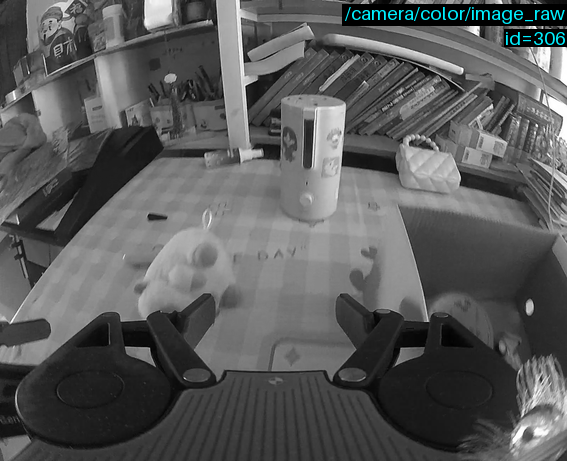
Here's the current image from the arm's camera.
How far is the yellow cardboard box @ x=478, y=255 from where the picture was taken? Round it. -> ~21 centimeters
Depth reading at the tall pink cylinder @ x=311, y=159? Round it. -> ~31 centimeters
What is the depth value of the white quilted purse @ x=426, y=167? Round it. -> ~42 centimeters
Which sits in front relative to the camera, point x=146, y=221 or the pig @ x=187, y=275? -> The pig @ x=187, y=275
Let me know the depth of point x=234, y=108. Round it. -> ~48 centimeters
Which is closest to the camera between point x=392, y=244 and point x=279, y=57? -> Point x=392, y=244
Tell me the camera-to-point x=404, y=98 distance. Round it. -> ~47 centimeters
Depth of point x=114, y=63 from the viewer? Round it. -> ~55 centimeters
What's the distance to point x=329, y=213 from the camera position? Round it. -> ~38 centimeters
